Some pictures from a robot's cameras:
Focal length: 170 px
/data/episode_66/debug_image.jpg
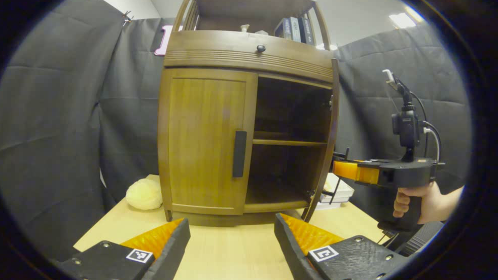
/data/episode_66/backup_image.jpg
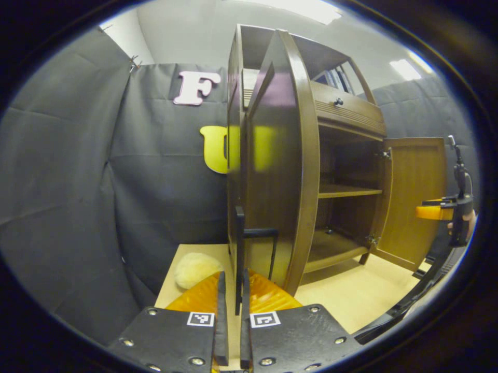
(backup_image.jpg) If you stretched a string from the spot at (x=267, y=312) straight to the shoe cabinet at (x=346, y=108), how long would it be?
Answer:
around 61.6 cm
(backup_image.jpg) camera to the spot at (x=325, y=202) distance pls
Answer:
around 87.6 cm
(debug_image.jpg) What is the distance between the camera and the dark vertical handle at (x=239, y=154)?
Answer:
around 46.7 cm
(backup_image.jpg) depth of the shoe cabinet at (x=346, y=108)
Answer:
around 43.0 cm
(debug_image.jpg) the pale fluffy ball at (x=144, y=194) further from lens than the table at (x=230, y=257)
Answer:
yep
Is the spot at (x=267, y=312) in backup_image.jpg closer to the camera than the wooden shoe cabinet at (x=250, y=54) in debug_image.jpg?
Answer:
yep
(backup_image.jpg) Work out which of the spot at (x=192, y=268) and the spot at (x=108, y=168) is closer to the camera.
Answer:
the spot at (x=192, y=268)
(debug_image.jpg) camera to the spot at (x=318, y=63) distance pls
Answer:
around 47.3 cm
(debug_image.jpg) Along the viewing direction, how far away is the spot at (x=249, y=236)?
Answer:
around 52.7 cm
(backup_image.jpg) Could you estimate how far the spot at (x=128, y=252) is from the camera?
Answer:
around 68.4 cm
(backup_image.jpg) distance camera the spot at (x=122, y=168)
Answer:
around 67.8 cm
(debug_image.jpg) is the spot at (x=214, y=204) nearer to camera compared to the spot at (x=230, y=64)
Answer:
nope
